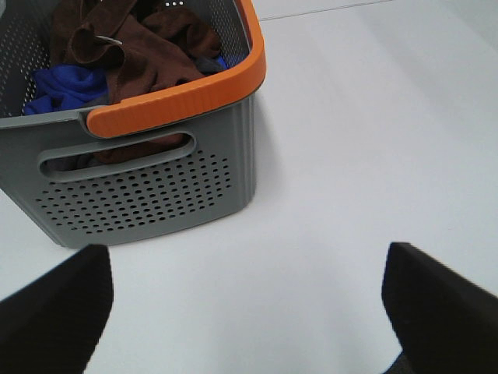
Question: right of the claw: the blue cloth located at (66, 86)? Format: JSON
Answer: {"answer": false}

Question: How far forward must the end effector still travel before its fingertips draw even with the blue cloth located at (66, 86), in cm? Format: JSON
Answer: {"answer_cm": 36.2}

